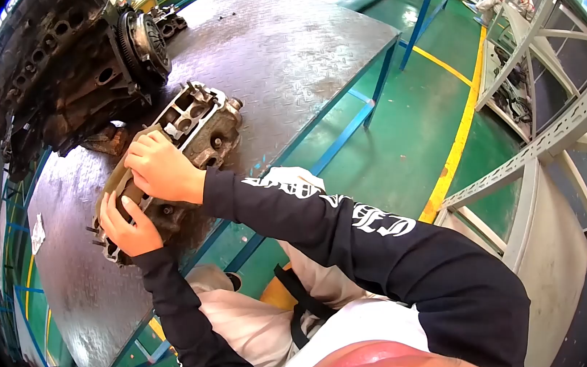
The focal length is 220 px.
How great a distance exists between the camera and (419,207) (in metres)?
1.07

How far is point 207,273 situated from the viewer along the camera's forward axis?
2.003 ft

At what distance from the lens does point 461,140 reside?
1159 millimetres

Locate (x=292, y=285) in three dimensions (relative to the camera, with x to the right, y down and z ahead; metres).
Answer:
(-0.004, 0.278, 0.566)

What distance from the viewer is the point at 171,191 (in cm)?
28.5

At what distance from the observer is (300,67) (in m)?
0.56

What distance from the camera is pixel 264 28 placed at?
65.1 cm

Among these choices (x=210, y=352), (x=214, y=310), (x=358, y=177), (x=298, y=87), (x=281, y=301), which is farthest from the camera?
(x=358, y=177)

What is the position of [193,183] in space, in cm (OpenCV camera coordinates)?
(-14.5, 0.0, 30.0)

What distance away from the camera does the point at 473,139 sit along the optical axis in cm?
115.3

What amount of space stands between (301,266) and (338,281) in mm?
77

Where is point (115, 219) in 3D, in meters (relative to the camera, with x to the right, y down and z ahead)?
(-0.276, 0.056, 0.260)

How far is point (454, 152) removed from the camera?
3.738 ft

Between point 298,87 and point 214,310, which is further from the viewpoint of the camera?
point 298,87

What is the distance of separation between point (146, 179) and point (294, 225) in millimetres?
227

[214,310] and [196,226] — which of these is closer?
[214,310]

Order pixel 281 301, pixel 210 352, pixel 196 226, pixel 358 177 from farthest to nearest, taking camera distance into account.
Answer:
pixel 358 177
pixel 281 301
pixel 196 226
pixel 210 352

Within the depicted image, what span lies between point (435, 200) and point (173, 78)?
1.35 metres

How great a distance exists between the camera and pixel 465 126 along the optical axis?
3.931ft

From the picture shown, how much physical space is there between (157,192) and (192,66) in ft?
1.80

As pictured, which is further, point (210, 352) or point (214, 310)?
point (214, 310)

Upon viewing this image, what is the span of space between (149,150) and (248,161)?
23.2 cm

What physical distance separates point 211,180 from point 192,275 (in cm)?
36.7
